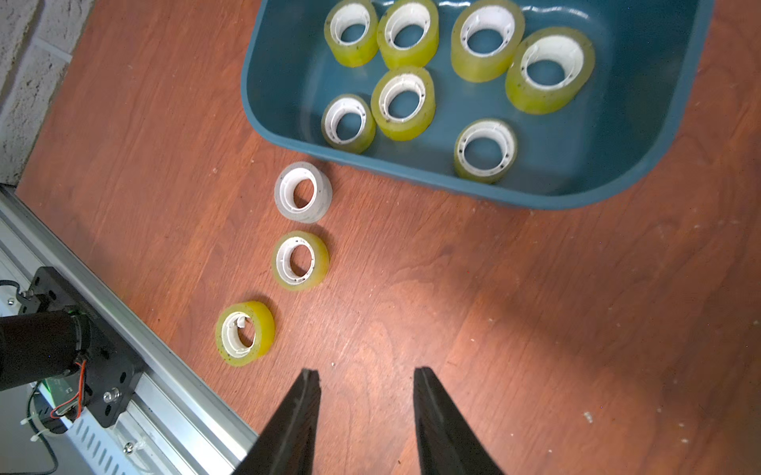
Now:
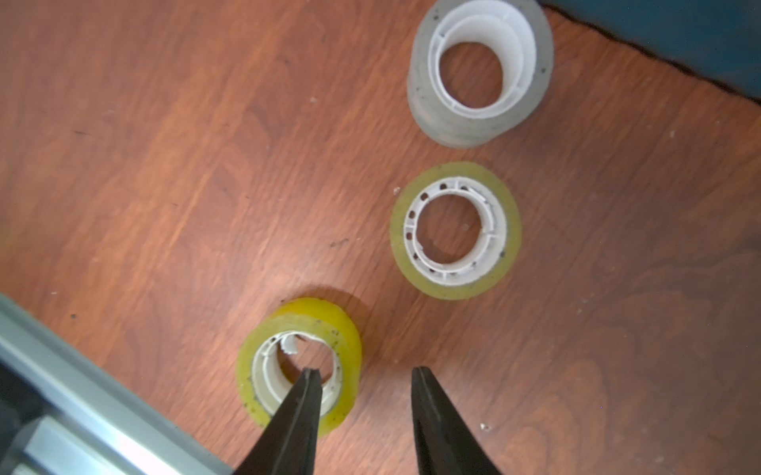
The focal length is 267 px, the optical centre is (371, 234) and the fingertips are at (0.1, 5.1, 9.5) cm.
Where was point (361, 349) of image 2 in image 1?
[273, 324]
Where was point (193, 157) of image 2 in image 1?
[207, 242]
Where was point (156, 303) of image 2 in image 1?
[191, 310]
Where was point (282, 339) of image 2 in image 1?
[237, 319]
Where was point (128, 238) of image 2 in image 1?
[181, 280]
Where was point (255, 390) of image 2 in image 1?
[222, 342]
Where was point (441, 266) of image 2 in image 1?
[299, 277]
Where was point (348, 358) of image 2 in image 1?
[264, 327]
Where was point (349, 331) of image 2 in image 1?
[264, 314]
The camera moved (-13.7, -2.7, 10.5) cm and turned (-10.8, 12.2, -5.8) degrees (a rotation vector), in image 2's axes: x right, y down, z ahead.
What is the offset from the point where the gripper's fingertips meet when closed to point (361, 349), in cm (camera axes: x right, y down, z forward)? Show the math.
Same point in image 1: (273, 324)
Lens distortion: small
Corrected for the turn = (273, 324) rotated by (10.8, -12.2, 5.8) degrees = (201, 264)
Parallax in x = 201 - 361 = -160 px
Pixels from centre = 201 - 371 = -170 px
Depth = (focal length · move right - pixels from centre · move ahead) / parallax = (267 · (-13.7) - (-170) · 10.5) / (-160) = (-3657.9 - (-1785)) / (-160) = -1872.9 / (-160) = 11.7 cm
Right of the camera ≈ -0.4 cm
Down from the camera ≈ 4.7 cm
From the fingertips = (right, down, depth) - fingertips = (-0.4, 4.7, 11.7) - (0.1, 5.1, 9.5) = (-0.5, -0.4, 2.2) cm
Would the fingertips close on that exact spot? no
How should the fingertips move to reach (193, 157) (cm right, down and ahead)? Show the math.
Same point in image 1: (207, 242)
Lens distortion: small
Corrected for the turn = (207, 242) rotated by (10.8, -12.2, 5.8) degrees = (113, 165)
Parallax in x = 113 - 193 = -80 px
Pixels from centre = 113 - 371 = -258 px
Depth = (focal length · move right - pixels from centre · move ahead) / parallax = (267 · (-13.7) - (-258) · 10.5) / (-80) = (-3657.9 - (-2709)) / (-80) = -948.9 / (-80) = 11.9 cm
Right of the camera ≈ -7.9 cm
Down from the camera ≈ -3.2 cm
From the fingertips = (right, down, depth) - fingertips = (-7.9, -3.2, 11.9) - (0.1, 5.1, 9.5) = (-8.0, -8.3, 2.4) cm
Would the fingertips close on that exact spot? no
